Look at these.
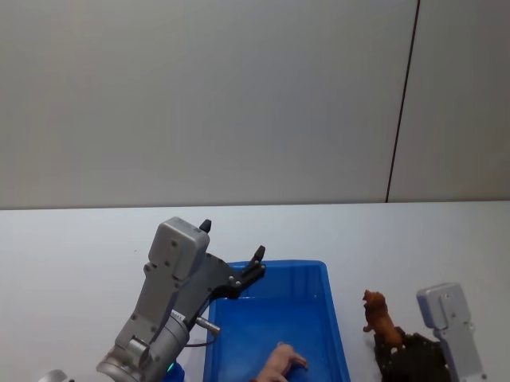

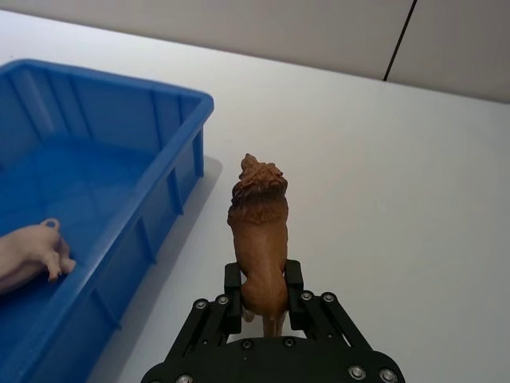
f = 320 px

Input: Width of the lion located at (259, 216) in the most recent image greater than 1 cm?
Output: Yes.
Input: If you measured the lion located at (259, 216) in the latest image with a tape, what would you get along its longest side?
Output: ~7.9 cm.
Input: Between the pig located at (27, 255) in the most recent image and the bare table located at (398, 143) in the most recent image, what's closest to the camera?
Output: The pig.
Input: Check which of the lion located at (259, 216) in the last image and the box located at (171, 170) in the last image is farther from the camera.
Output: The box.
